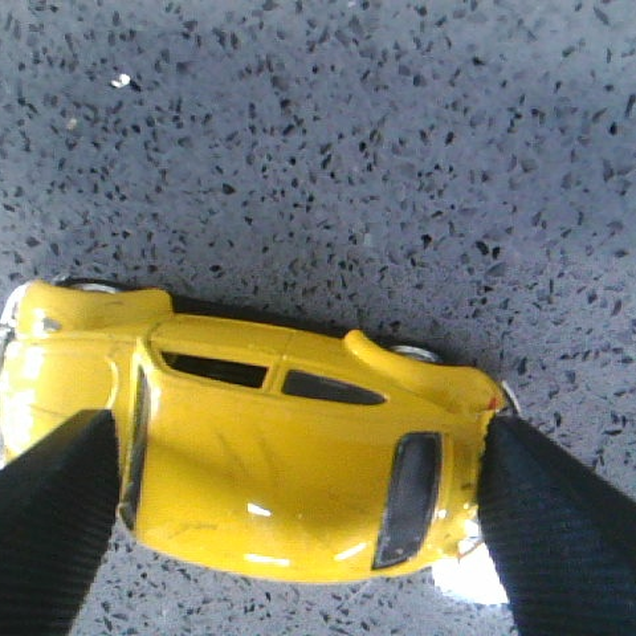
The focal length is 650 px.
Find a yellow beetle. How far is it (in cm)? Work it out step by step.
Location: (289, 453)
Endpoints: (210, 565), (259, 324)
Size in pixels = √((259 - 210)² + (565 - 324)²) = 246 px
Physical size ≈ 4.3 cm
Distance from the camera = focal length × physical size / size in pixels = 650 × 4.3 / 246 = 11.4 cm
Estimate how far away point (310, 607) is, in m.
0.161
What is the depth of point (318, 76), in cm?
13.8
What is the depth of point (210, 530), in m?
0.109
